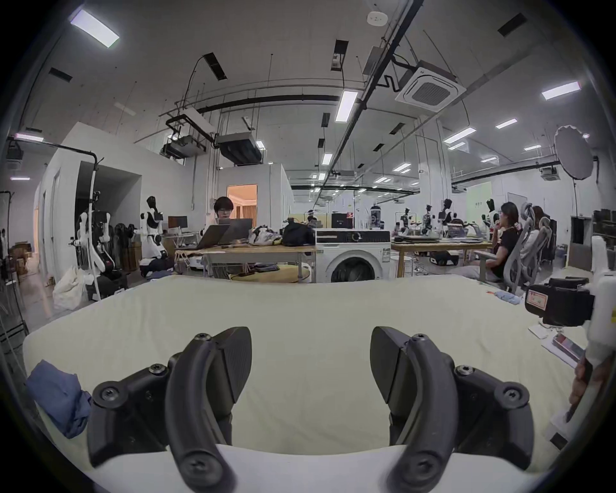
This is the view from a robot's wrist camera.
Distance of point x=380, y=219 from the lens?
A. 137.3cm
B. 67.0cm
A
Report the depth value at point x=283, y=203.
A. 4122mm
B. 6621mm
B
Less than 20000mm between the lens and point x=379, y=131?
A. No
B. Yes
B
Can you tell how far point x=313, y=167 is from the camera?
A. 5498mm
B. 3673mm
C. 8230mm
C
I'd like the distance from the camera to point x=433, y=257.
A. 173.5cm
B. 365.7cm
B
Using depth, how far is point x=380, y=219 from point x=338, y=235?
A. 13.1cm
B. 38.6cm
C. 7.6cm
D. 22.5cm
B
